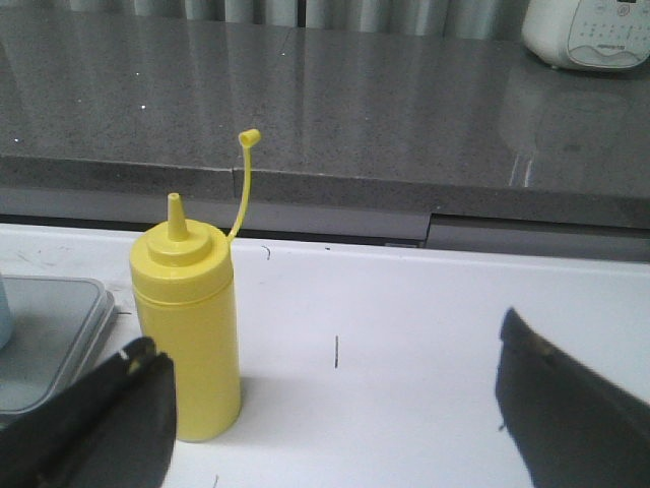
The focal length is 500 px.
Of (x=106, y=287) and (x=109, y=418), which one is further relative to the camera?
(x=106, y=287)

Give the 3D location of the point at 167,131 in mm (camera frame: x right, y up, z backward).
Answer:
(-188, 122, -609)

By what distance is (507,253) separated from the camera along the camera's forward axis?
1.998ft

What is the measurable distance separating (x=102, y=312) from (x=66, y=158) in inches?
7.54

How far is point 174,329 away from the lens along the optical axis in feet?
1.016

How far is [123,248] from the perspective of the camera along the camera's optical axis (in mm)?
572

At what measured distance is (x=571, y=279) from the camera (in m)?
0.567

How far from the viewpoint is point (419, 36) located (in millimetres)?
1053

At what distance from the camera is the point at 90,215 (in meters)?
0.595

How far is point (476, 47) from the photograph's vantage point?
101.1 centimetres

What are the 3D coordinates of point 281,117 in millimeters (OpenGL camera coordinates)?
(-53, 152, -663)

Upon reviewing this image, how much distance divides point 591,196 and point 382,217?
22.4 centimetres

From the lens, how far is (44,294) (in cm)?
45.1

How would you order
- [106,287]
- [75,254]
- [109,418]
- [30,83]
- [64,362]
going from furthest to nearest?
1. [30,83]
2. [75,254]
3. [106,287]
4. [64,362]
5. [109,418]

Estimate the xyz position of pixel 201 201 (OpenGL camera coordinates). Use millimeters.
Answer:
(-137, 35, -570)

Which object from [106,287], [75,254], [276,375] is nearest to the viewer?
[276,375]

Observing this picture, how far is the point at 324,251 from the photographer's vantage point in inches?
23.11

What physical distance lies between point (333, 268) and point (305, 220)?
70 millimetres

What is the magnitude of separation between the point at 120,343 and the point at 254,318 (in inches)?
4.84

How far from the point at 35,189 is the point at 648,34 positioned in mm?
946

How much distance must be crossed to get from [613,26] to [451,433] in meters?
0.754

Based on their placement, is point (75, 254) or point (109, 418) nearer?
point (109, 418)

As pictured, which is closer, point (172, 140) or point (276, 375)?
point (276, 375)
